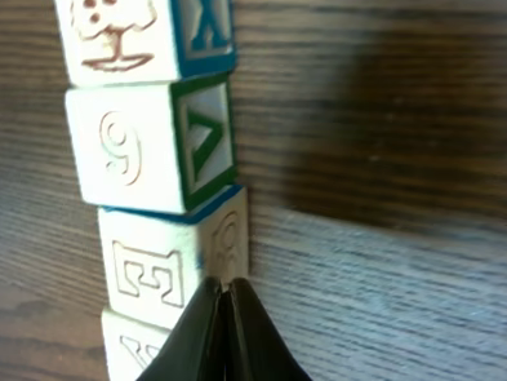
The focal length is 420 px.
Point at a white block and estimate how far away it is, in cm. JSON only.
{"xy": [165, 249], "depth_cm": 9.8}
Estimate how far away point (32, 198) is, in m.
0.162
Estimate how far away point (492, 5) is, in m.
0.084
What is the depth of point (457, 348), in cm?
10.4
